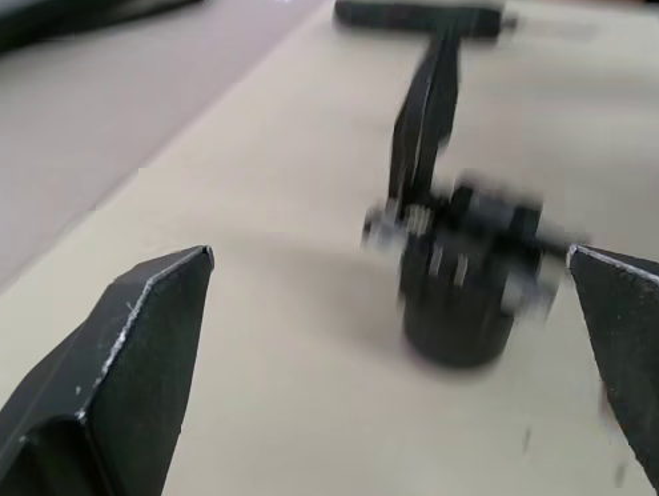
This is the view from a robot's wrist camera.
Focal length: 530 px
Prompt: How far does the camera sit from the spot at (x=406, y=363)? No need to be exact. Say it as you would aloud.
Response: two hundred twenty-four millimetres

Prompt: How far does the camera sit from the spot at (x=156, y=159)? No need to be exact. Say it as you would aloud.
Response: three hundred forty-seven millimetres

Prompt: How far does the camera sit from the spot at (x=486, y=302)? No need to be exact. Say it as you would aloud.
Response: one hundred ninety millimetres

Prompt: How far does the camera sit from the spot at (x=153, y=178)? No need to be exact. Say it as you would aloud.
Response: three hundred thirty-one millimetres

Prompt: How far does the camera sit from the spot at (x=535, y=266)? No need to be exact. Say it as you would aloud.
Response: one hundred eighty-six millimetres

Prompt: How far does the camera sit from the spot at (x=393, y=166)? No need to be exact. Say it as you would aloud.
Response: two hundred millimetres

